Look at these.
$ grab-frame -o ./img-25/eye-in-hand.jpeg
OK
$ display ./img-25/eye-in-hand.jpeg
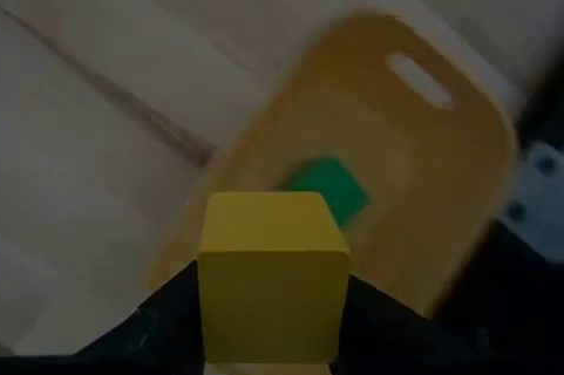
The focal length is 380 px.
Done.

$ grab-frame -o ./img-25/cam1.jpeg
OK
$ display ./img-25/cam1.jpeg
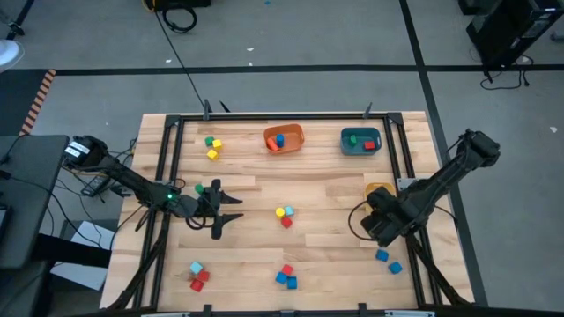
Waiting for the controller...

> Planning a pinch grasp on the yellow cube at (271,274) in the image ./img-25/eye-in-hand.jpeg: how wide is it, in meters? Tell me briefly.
About 0.032 m across.
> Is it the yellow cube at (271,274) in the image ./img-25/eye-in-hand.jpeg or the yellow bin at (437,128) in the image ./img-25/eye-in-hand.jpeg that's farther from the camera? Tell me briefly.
The yellow bin is deeper.
